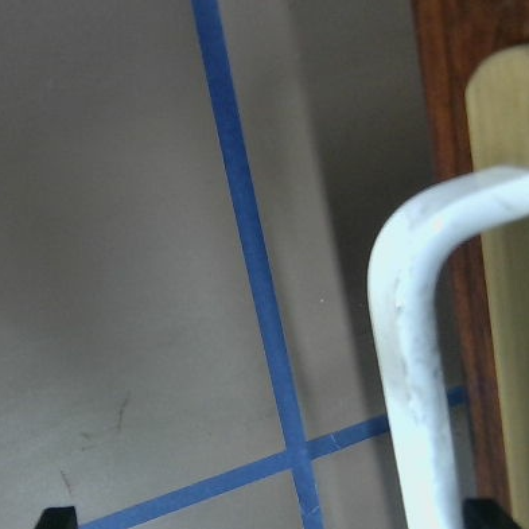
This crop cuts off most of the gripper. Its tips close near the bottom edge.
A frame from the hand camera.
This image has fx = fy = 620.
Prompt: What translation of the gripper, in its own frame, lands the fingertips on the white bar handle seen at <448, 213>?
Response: right by 3.3 cm, up by 7.7 cm and back by 3.2 cm

